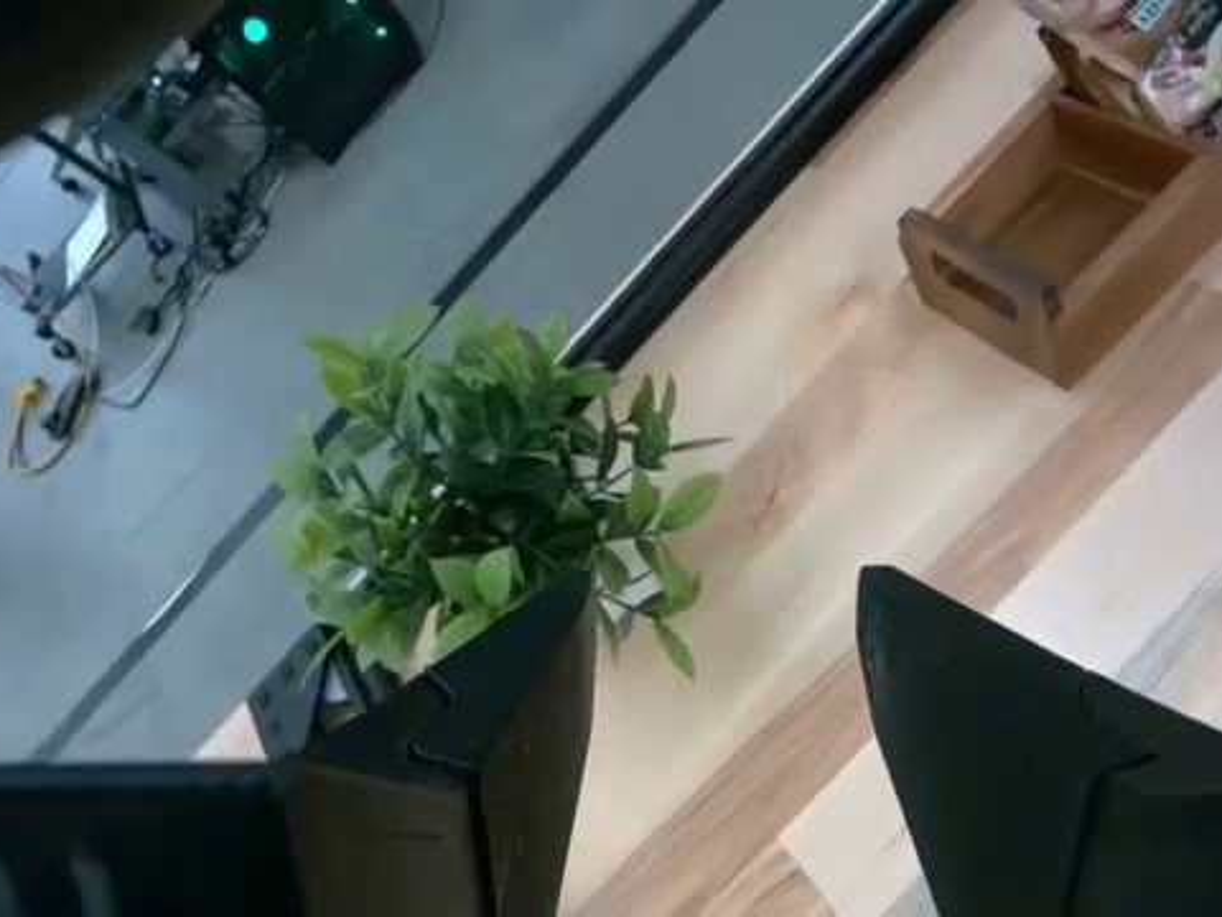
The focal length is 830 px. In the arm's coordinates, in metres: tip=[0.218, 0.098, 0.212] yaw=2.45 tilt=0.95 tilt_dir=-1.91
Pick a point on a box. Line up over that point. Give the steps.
Box: pixel (1187, 52)
Where the gripper would land: (967, 814)
Gap right in the image ≈ 0.130 m
Gap up in the image ≈ 0.240 m
Image right, in the arm's axes = (cos(yaw), sin(yaw)) = (cos(2.45), sin(2.45)) = (-0.770, 0.638)
Image up, in the arm's axes = (-sin(yaw), cos(yaw)) = (-0.638, -0.770)
Move = gap right × image right + gap up × image up = 0.130 × (-0.770, 0.638) + 0.240 × (-0.638, -0.770) = (-0.253, -0.102) m
Goal = tip + move = (0.218, 0.098) + (-0.253, -0.102) = (-0.035, -0.004) m
Length of the move = √((-0.253)² + (-0.102)²) = 0.273 m
Lined up to begin with (within 0.02 m)? 0.273 ≥ 0.02, so no
